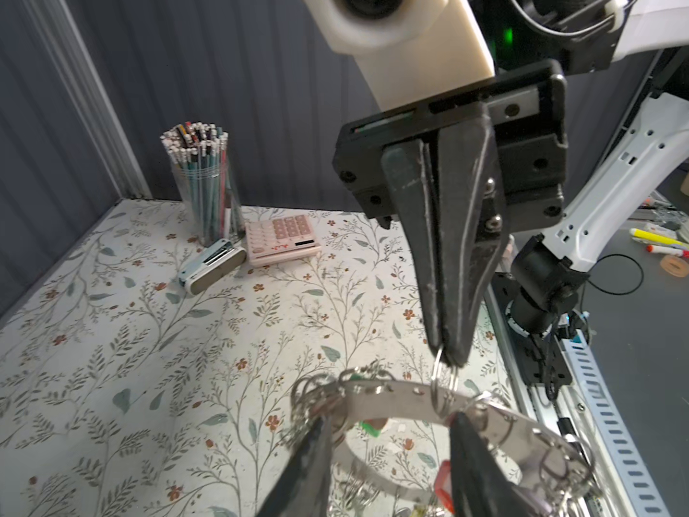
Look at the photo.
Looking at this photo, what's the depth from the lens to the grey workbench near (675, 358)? 44.4 cm
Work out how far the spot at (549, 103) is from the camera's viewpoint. 11.8 cm
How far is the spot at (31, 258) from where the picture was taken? 58.9 cm
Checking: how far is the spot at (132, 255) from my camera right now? 61.4 cm
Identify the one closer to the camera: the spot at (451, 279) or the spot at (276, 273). the spot at (451, 279)
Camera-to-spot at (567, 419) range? 38.7 cm
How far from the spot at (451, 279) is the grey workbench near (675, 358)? 60.5 cm
